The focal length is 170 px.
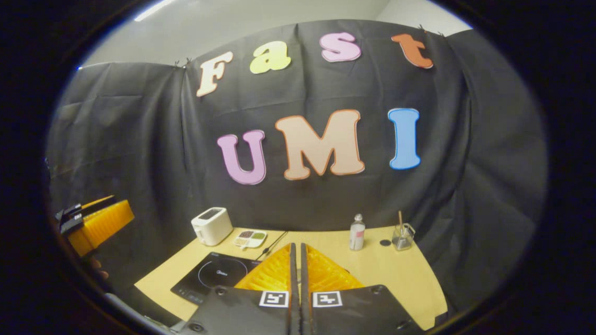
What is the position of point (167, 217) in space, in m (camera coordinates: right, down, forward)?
(-0.727, 0.306, 0.690)

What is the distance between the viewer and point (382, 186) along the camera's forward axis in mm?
700

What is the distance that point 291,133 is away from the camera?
73.1 centimetres

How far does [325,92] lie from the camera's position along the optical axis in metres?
0.669

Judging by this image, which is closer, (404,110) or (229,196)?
(404,110)

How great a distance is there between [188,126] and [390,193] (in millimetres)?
1172

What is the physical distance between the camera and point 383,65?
0.578 meters

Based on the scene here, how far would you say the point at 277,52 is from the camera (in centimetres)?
67.5

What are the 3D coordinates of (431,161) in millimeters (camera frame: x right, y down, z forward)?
(635, -38, 618)

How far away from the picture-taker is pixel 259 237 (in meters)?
0.770

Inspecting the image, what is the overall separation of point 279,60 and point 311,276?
92.0cm

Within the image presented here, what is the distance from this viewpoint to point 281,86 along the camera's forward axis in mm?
705

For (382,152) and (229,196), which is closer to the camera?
(382,152)

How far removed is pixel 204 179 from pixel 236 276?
652 mm

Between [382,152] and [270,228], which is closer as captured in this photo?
[382,152]

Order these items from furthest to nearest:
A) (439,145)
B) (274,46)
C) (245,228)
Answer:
(245,228), (274,46), (439,145)

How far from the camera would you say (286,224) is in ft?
2.741

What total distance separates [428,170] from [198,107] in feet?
4.248

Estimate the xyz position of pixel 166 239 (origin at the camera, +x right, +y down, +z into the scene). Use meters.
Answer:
(-0.765, 0.461, 0.660)

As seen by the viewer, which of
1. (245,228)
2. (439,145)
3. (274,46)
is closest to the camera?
(439,145)

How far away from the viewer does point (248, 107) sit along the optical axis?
75.2 centimetres

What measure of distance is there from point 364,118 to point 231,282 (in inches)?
34.73

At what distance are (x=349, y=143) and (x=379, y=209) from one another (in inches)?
15.28
